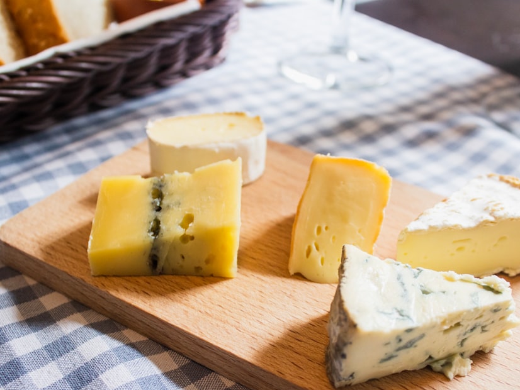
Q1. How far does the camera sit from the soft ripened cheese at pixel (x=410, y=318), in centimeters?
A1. 37.0 centimeters

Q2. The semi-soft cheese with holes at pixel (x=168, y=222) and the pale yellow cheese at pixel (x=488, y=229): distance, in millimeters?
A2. 153 millimeters

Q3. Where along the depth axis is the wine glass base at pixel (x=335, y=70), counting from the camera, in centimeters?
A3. 65.2 centimeters

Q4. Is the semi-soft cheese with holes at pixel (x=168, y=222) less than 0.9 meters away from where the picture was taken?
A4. Yes

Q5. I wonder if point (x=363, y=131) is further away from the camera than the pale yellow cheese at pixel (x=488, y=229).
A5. Yes

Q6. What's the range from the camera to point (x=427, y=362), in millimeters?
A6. 387 millimeters

